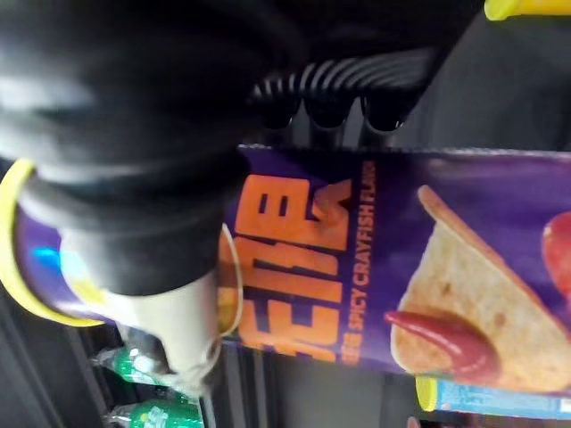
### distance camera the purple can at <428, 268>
approximately 77 millimeters

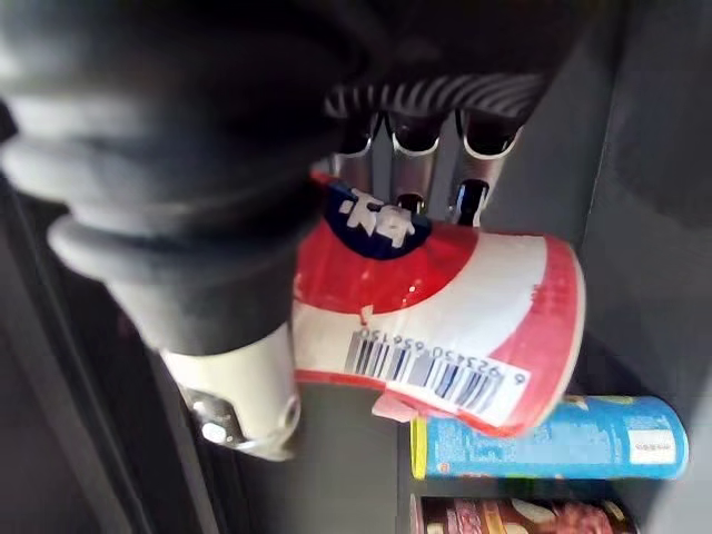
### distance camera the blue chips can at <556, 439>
approximately 219 millimeters

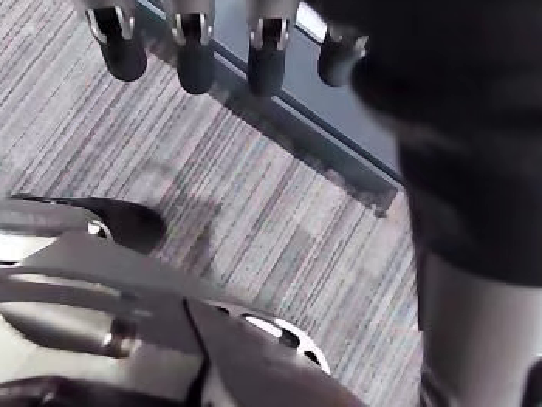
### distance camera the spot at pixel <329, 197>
approximately 607 millimeters

